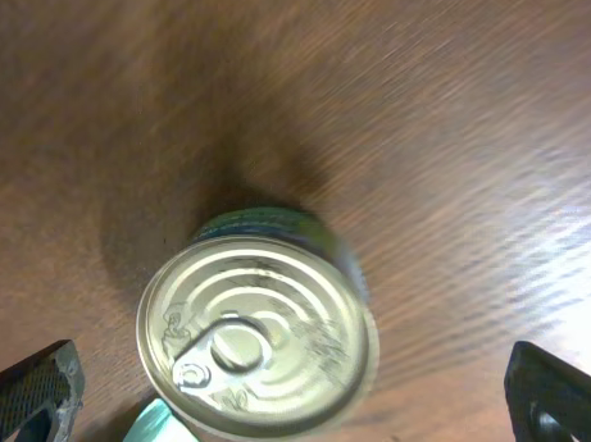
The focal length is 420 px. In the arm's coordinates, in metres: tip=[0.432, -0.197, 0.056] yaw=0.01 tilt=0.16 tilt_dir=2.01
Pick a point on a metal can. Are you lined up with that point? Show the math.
Metal can: at (258, 347)
Going straight down, the gripper lands at: (303, 297)
Gap right in the image ≈ -0.014 m
Gap up in the image ≈ -0.019 m
Image right, in the arm's axes = (cos(yaw), sin(yaw)) = (cos(0.01), sin(0.01)) = (1.000, 0.010)
Image up, in the arm's axes = (-sin(yaw), cos(yaw)) = (-0.010, 1.000)
Move = gap right × image right + gap up × image up = -0.014 × (1.000, 0.010) + (-0.019) × (-0.010, 1.000) = (-0.014, -0.019) m
Goal = tip + move = (0.432, -0.197) + (-0.014, -0.019) = (0.418, -0.216) m
Distance to move = √((-0.014)² + (-0.019)²) = 0.024 m
Lined up (within 0.02 m)? 0.024 ≥ 0.02, so no
